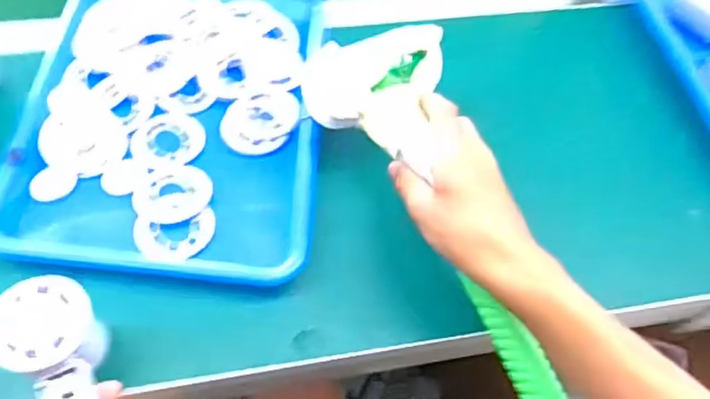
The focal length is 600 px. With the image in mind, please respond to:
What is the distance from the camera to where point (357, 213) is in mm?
489

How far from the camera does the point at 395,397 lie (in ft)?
3.368

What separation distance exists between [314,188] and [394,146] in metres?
0.072

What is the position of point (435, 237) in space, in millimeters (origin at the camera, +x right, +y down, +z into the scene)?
(55, 27, 425)

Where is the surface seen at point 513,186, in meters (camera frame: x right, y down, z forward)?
(0.192, -0.016, 0.759)

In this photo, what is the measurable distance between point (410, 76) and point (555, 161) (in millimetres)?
311

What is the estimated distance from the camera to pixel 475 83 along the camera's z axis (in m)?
0.747

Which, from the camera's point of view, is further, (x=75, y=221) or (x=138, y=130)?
(x=138, y=130)

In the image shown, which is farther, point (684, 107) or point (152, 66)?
point (684, 107)

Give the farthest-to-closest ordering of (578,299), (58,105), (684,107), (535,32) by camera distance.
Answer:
(535,32) → (684,107) → (58,105) → (578,299)

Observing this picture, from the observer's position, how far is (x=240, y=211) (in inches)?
19.02

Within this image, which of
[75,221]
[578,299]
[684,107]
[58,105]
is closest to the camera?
[578,299]

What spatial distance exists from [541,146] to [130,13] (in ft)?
1.599

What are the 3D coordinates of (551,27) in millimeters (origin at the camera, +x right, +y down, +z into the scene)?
(221, -196, 712)

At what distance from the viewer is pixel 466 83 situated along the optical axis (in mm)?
747

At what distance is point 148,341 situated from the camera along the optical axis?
43.9 centimetres

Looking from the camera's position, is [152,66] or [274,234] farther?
[152,66]

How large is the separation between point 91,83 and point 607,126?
1.795 ft

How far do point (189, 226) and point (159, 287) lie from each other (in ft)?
0.181

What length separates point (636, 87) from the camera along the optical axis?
2.226ft

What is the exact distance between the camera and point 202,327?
452 mm

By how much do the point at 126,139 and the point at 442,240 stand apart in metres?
0.285

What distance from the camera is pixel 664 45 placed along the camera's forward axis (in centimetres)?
66.8
